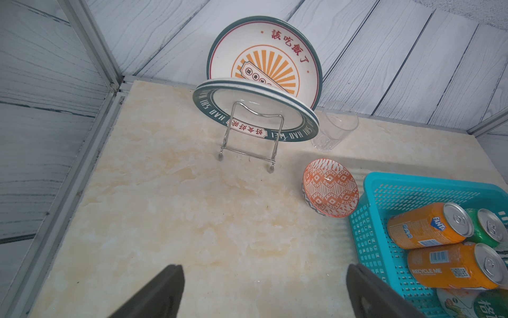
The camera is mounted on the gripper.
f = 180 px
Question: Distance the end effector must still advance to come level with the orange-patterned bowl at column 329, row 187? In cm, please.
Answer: 26.5

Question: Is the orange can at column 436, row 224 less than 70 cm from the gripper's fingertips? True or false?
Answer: true

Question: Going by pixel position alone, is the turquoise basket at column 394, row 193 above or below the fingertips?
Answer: above

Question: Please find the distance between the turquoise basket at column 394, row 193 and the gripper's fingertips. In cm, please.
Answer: 36.6

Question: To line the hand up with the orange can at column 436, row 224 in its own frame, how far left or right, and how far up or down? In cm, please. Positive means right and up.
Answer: [29.2, -12.3]

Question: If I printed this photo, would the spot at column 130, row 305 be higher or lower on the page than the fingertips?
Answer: lower

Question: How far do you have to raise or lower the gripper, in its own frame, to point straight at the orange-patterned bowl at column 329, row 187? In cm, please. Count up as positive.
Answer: -12.3

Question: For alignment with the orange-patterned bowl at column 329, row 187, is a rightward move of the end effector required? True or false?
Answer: true

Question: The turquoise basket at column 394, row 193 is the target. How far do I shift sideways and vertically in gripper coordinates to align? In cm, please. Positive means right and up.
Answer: [26.5, -11.3]

